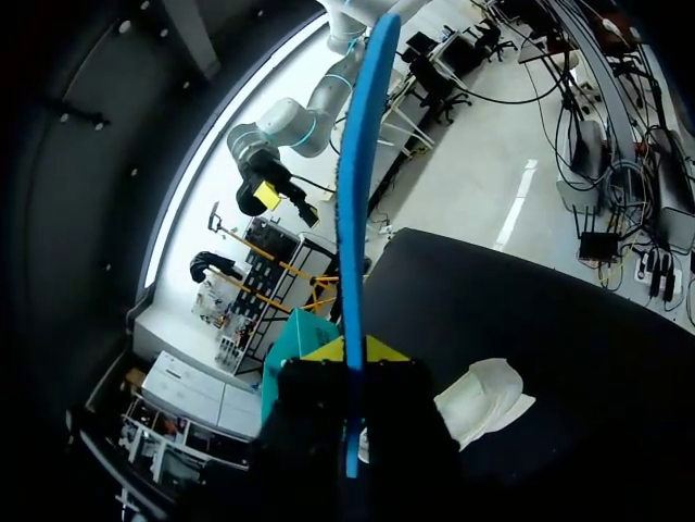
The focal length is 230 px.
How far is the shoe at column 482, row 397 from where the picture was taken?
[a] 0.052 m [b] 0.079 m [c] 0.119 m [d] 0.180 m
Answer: [d] 0.180 m
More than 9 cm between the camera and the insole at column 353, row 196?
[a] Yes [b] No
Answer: [b] No
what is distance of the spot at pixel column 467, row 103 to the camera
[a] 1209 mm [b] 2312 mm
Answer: [b] 2312 mm
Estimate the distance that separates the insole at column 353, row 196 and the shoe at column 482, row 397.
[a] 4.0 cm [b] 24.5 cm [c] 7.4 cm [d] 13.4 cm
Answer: [b] 24.5 cm
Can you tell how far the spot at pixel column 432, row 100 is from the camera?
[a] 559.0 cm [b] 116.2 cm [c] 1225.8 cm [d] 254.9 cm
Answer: [d] 254.9 cm
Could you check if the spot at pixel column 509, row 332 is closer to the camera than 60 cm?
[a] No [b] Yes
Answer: [b] Yes
